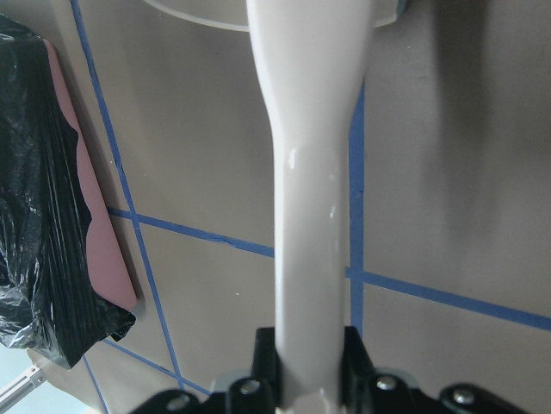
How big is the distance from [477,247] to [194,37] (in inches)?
9.02

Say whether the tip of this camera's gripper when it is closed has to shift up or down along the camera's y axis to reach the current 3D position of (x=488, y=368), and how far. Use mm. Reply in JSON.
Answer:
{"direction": "down", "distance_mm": 51}

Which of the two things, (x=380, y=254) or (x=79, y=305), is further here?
(x=79, y=305)

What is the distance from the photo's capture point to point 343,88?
0.399 ft

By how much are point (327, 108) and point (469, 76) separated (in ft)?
0.388

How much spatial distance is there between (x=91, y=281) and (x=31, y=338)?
8.3 cm

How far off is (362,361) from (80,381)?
2.512ft

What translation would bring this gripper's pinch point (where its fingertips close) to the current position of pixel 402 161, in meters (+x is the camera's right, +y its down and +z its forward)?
(0.062, -0.085, 0.078)

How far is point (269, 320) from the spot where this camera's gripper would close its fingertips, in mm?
214

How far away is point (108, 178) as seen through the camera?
15.80 inches

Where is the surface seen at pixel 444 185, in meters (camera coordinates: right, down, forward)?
(0.095, -0.011, 0.230)

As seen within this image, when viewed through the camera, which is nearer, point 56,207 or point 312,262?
point 312,262

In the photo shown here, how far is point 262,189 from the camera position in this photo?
30.3 centimetres

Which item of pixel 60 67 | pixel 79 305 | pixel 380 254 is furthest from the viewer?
pixel 79 305

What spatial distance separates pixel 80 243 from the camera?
1.293ft

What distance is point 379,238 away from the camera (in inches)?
10.56

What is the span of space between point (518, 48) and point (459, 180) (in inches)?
2.84

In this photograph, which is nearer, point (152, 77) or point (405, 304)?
point (405, 304)

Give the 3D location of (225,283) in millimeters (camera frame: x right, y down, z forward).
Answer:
(-53, 75, 377)

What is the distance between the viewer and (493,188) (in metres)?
0.217

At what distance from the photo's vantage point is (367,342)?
315 mm

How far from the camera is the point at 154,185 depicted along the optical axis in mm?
368

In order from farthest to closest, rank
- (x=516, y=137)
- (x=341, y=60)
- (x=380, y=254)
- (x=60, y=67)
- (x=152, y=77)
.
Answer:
1. (x=60, y=67)
2. (x=152, y=77)
3. (x=380, y=254)
4. (x=516, y=137)
5. (x=341, y=60)

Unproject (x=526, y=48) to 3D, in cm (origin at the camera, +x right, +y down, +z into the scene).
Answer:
(11.4, -7.2, 18.3)

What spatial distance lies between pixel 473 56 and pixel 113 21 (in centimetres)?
26.0

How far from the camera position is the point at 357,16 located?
117mm

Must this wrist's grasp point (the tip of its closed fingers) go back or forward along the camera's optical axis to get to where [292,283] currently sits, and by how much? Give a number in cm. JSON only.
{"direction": "back", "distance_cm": 3.0}
